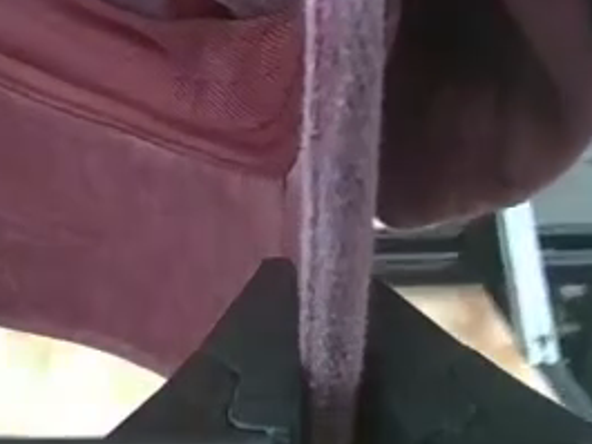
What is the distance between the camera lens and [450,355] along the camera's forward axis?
0.076 meters

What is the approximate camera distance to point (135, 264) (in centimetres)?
14.5

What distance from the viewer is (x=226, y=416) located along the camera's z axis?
63mm

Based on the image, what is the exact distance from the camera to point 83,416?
1.617 ft

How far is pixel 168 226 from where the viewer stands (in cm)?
14.1

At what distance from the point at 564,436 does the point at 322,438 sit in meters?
0.028

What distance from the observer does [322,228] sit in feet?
0.231

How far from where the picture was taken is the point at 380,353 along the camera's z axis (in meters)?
0.078

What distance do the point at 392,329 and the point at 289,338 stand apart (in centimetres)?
1.2

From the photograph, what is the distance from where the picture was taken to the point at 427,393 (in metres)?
0.068

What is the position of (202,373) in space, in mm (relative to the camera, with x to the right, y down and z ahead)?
(-9, 14, 70)

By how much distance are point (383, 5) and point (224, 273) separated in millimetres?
86

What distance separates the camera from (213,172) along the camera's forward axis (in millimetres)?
136

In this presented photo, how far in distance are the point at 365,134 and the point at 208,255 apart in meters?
0.080

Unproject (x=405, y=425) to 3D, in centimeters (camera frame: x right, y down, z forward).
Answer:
(1.0, 1.8, 6.8)

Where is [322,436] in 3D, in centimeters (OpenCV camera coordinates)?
(0.3, 2.3, 7.9)

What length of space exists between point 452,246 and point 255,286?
60.7 cm
